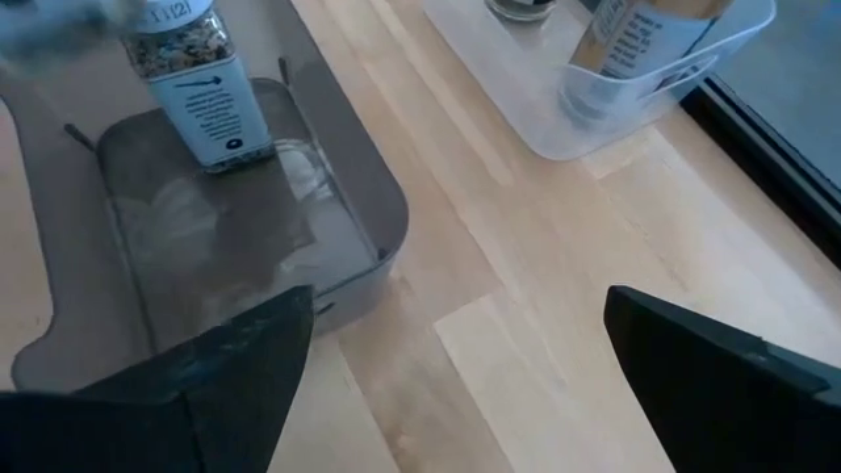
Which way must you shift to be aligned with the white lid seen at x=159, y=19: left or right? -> Left
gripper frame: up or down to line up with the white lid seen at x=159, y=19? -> Up
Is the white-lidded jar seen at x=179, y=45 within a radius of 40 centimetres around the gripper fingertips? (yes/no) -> Yes
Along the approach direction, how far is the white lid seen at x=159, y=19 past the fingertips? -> Approx. 9.0 centimetres
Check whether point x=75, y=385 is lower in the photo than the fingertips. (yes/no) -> Yes
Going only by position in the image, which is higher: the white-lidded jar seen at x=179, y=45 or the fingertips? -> The white-lidded jar seen at x=179, y=45
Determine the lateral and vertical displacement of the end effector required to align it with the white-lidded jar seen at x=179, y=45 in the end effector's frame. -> 11.0 centimetres left / 6.8 centimetres up
